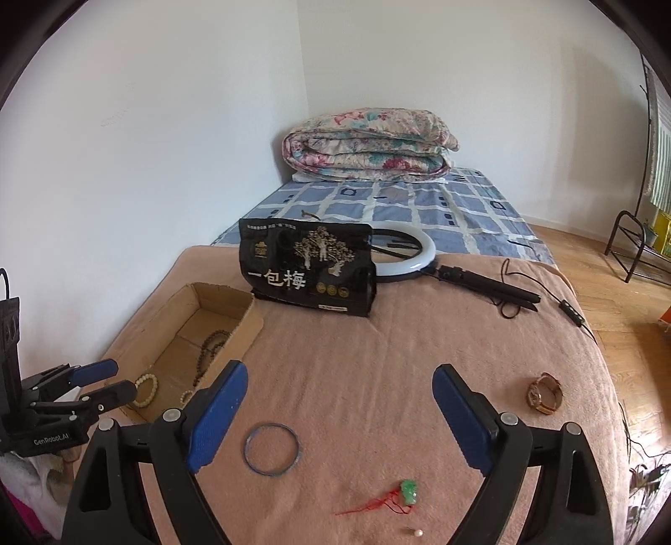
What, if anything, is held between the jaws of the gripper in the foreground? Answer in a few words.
Nothing; the jaws are empty.

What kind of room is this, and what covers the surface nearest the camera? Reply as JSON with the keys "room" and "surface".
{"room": "bedroom", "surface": "pinkish-tan cloth"}

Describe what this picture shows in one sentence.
An open black gripper with blue pads reaches over a cloth-covered surface scattered with a bracelet, a green trinket with red string, a cardboard box, a black bag and a ring light, with folded bedding behind them.

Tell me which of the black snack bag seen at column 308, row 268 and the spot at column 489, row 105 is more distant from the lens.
the spot at column 489, row 105

